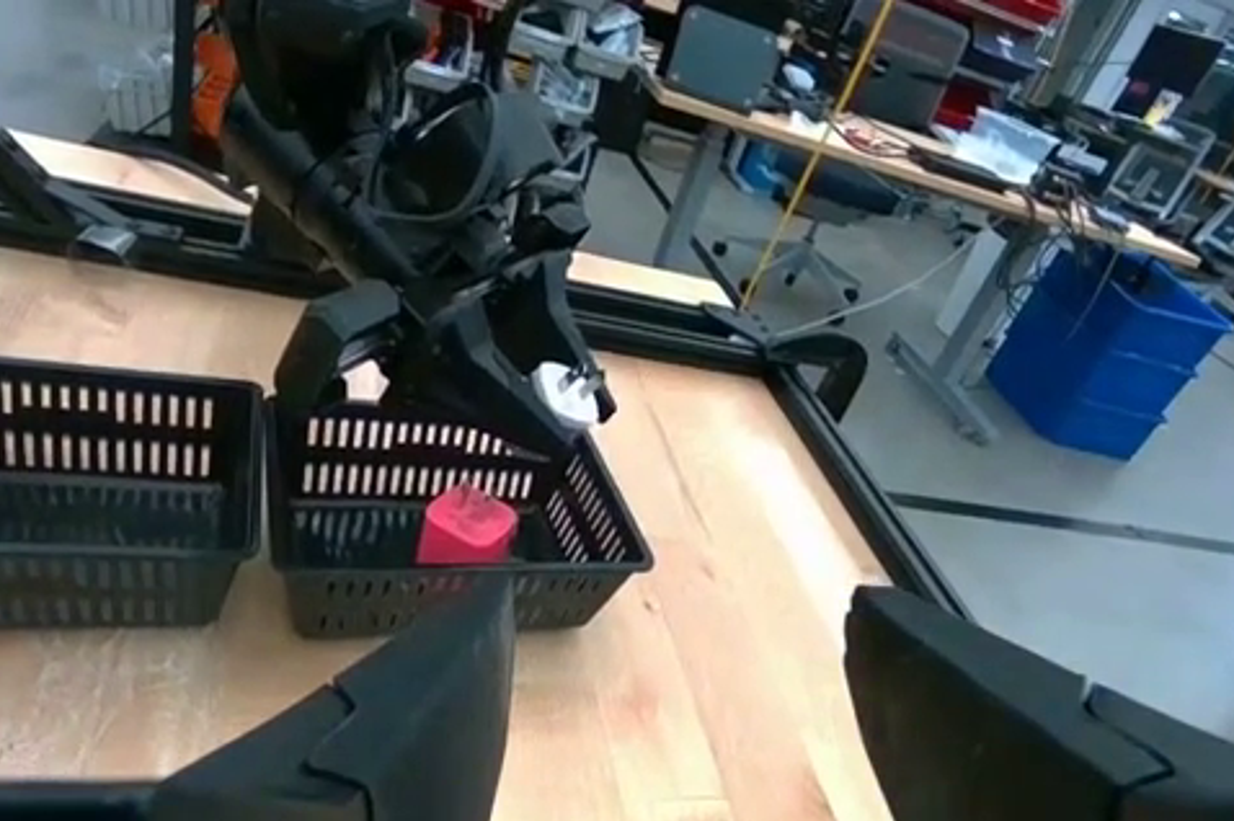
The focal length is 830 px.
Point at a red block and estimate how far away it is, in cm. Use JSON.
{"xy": [468, 533], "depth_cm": 34.4}
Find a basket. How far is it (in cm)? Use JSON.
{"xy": [3, 491], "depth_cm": 33.9}
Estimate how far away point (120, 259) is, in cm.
48.4
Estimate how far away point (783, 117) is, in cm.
208.7
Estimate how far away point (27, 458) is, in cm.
34.6
